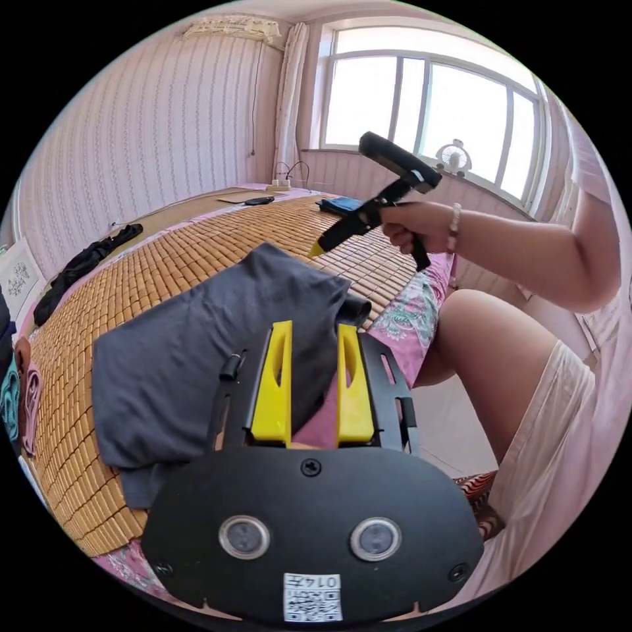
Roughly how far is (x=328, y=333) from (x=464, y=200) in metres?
1.56

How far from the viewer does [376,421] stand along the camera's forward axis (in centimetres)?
6.4

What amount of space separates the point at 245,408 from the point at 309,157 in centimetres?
222.1

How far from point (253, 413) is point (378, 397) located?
5.3 centimetres

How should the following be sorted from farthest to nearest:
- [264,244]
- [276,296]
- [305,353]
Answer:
[264,244]
[276,296]
[305,353]

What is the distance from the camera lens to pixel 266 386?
77 millimetres

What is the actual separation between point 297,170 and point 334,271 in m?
1.96

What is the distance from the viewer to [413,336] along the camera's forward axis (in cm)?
28.9

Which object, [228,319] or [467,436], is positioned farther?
[467,436]

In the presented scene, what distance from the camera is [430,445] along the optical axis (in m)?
0.59

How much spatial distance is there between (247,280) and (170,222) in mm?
835

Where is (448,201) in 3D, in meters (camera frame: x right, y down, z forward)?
(0.989, -0.921, 1.013)

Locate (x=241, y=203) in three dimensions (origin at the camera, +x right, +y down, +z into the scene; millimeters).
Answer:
(-429, -668, 859)

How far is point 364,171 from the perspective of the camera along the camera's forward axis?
1277 mm

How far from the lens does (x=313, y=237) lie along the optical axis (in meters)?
0.52

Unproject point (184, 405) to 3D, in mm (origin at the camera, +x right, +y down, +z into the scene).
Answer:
(-158, 98, 170)

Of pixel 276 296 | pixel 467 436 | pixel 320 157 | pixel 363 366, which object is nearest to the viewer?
pixel 363 366

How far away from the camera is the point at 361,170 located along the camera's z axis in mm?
1288

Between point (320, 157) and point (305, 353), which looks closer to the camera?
point (305, 353)

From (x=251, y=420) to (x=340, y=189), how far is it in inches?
77.99

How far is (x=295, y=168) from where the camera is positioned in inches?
61.87

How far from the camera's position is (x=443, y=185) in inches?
38.21

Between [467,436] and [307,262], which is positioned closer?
[307,262]
